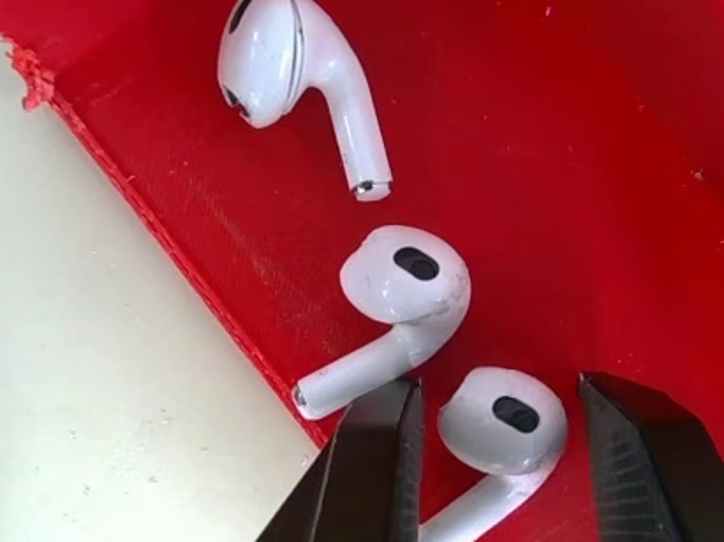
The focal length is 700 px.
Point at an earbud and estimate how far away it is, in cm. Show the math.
Pixel: (284, 46)
Edges: (228, 25), (380, 130)
Size in the image = √((380 − 228)² + (130 − 25)²) = 185 px
True size ≈ 2.5 cm
Distance = focal length × true size ÷ size in the image = 700 × 2.5 ÷ 185 = 9.5 cm
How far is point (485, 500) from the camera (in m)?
0.10
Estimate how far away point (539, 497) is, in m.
0.11
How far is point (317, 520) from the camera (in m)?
0.07
